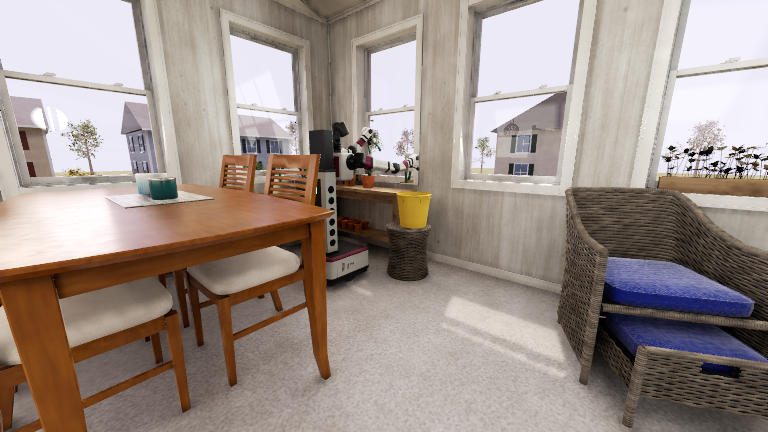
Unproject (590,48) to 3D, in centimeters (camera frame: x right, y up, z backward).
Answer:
(126.0, 102.2, -171.2)

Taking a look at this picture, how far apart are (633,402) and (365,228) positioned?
2361 millimetres

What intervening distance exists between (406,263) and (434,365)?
94.6 centimetres

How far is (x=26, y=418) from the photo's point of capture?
105.2 cm

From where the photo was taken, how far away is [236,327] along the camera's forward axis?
162.0cm

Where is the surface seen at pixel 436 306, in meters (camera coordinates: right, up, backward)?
(0.348, -0.599, -1.858)

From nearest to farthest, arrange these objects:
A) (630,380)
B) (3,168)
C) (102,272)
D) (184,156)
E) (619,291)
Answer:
(102,272) < (630,380) < (619,291) < (3,168) < (184,156)

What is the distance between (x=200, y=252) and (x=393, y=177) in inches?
86.36

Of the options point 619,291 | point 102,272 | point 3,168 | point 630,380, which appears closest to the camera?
point 102,272

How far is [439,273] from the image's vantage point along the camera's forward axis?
2390 millimetres

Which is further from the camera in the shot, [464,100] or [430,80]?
[430,80]

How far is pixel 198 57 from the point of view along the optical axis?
225.4 centimetres

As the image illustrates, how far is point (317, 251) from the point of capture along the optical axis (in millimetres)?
1110

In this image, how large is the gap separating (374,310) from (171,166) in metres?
1.93

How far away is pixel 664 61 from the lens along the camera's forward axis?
1526 mm

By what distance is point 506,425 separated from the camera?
103.3cm

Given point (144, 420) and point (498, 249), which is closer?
point (144, 420)

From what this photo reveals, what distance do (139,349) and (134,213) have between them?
869mm

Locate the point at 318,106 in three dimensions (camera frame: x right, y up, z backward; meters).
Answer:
(-0.740, 1.238, -3.171)

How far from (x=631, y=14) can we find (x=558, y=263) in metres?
1.55

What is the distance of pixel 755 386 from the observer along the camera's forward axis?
0.91m

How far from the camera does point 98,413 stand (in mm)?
1074

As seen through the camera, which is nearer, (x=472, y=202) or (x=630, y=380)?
(x=630, y=380)
